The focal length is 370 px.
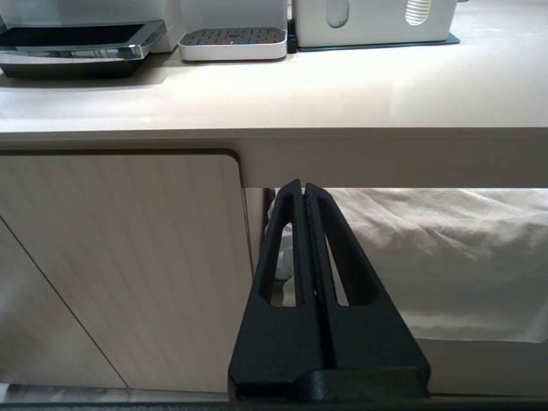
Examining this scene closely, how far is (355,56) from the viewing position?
655 mm

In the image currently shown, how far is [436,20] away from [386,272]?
500 mm

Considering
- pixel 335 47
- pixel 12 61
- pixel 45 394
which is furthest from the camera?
pixel 45 394

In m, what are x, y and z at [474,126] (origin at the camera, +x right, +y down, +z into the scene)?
(0.252, -0.099, 0.466)

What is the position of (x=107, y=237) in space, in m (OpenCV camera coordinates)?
(-0.283, 0.055, 0.624)

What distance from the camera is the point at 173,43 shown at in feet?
2.247

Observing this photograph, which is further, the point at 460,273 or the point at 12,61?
the point at 460,273

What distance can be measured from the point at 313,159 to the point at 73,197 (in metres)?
0.368

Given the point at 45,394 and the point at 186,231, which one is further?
the point at 45,394

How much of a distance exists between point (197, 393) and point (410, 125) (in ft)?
3.186

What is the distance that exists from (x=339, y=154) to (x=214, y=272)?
1.060ft

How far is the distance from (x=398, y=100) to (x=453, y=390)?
88.2 centimetres

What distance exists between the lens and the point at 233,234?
0.604 meters

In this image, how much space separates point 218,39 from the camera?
65.8 centimetres

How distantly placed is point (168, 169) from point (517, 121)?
0.463 metres

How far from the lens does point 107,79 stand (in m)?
0.614

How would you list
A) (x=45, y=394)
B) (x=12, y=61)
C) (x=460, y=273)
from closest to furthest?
(x=12, y=61)
(x=460, y=273)
(x=45, y=394)

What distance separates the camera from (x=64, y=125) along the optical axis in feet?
1.652

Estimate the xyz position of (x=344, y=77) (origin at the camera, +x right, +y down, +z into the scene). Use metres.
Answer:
(0.111, -0.201, 0.587)

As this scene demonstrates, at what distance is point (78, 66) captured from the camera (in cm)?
59.3

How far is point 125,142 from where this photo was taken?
503mm

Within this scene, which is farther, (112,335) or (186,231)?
(112,335)

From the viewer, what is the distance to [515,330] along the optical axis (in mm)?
793
